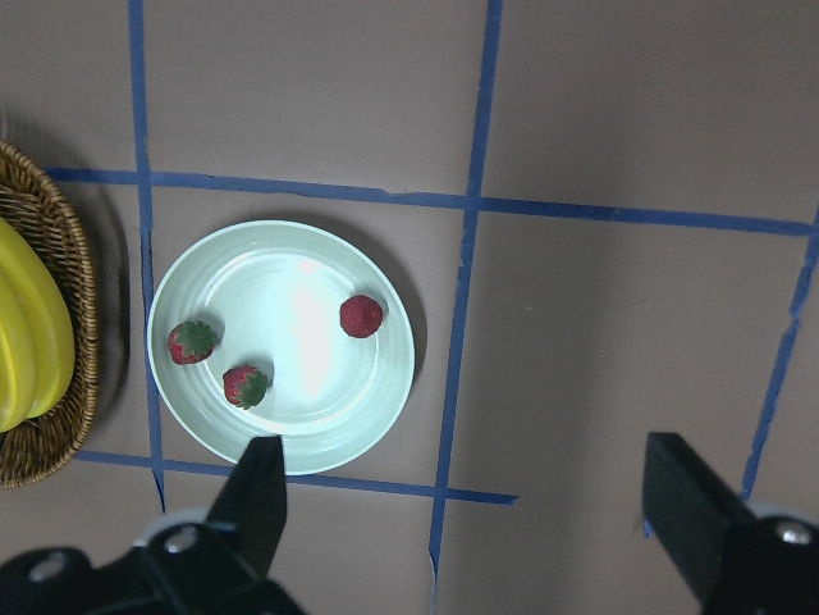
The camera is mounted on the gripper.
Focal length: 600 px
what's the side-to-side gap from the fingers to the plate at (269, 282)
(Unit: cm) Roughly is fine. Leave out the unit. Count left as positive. 13
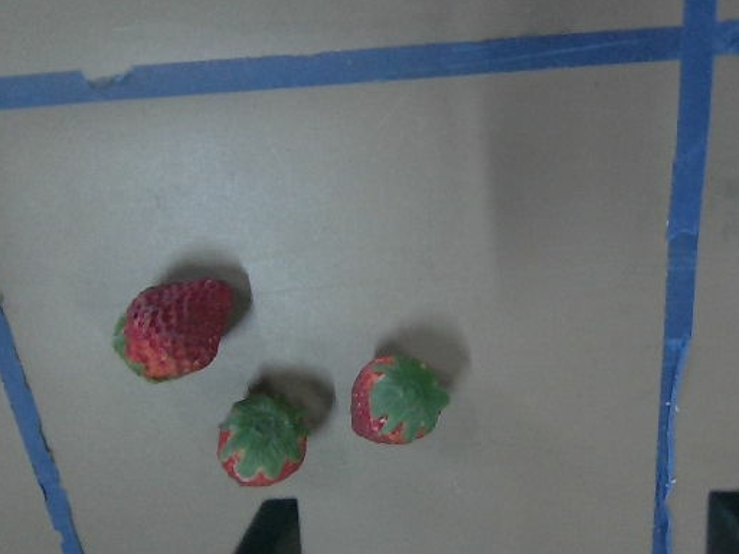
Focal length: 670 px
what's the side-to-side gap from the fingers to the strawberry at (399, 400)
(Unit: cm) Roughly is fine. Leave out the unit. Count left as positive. 3
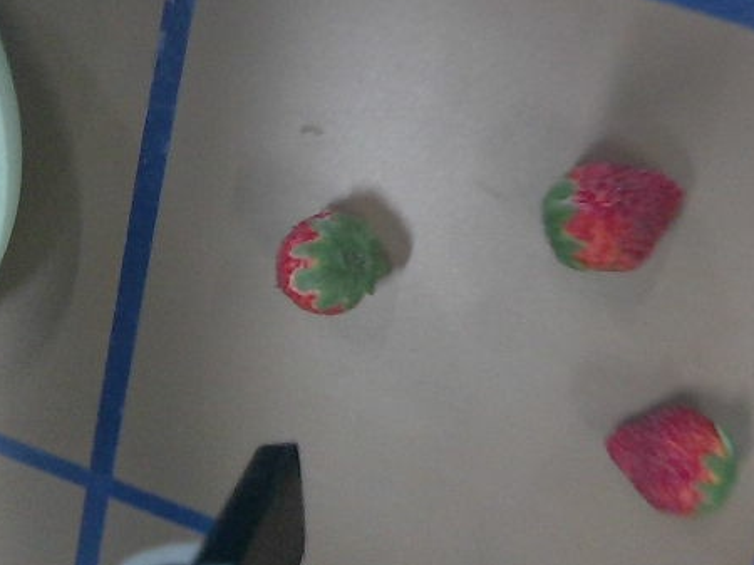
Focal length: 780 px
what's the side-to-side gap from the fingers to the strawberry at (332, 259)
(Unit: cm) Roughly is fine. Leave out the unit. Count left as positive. 5
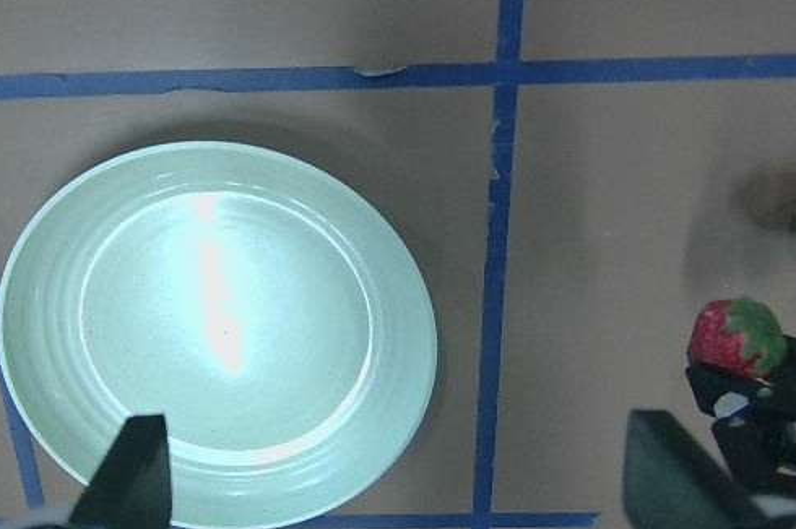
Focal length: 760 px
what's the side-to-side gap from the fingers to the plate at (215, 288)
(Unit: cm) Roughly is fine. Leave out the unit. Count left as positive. 7
